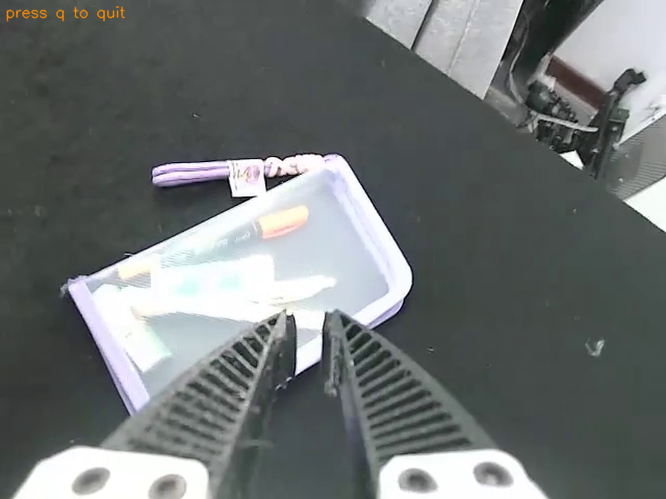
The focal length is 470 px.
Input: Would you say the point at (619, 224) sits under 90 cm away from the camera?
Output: yes
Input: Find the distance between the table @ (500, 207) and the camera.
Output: 42.5 cm or so.
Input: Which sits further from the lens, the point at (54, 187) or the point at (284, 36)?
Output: My answer is the point at (284, 36).
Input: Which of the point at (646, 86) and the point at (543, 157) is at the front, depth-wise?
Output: The nearer one is the point at (543, 157).
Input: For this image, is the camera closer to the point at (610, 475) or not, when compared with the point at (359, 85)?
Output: yes
